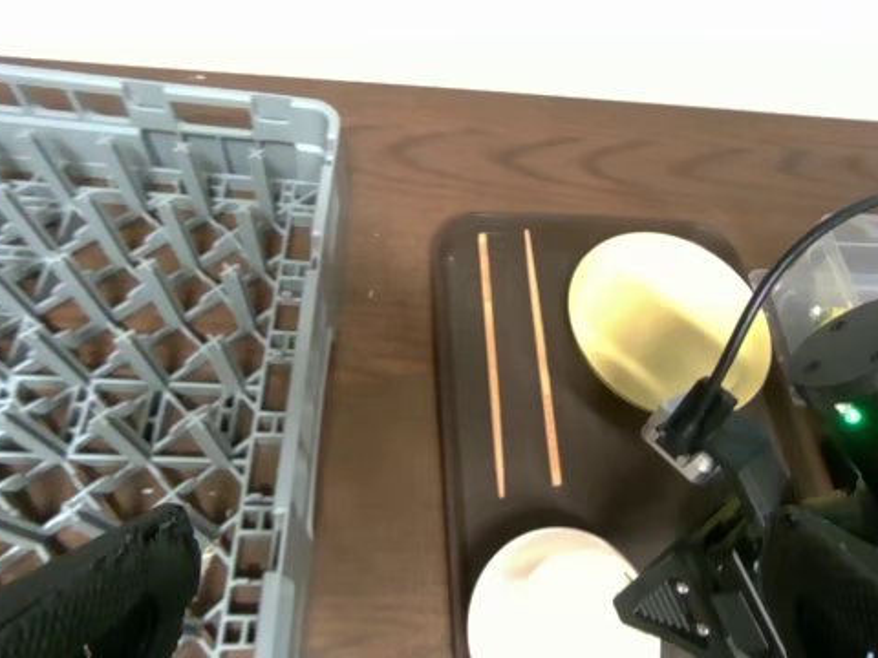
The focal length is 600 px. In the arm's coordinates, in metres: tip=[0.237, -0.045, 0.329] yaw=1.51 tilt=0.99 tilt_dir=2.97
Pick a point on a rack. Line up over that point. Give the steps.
Rack: pixel (103, 313)
Going straight down, the gripper lands at: (384, 640)
Offset right in the picture: about -0.225 m
Offset up in the picture: about 0.211 m
Picture right, in the arm's axes = (cos(yaw), sin(yaw)) = (cos(1.51), sin(1.51)) = (0.061, 0.998)
Picture up, in the arm's axes = (-sin(yaw), cos(yaw)) = (-0.998, 0.061)
Move = offset right * picture right + offset up * picture up = -0.225 * (0.061, 0.998) + 0.211 * (-0.998, 0.061) = (-0.224, -0.212) m
Goal = tip + move = (0.237, -0.045) + (-0.224, -0.212) = (0.013, -0.257) m
Length of the move = sqrt((-0.224)^2 + (-0.212)^2) = 0.308 m
Lined up already (within 0.02 m)? 0.308 >= 0.02, so no
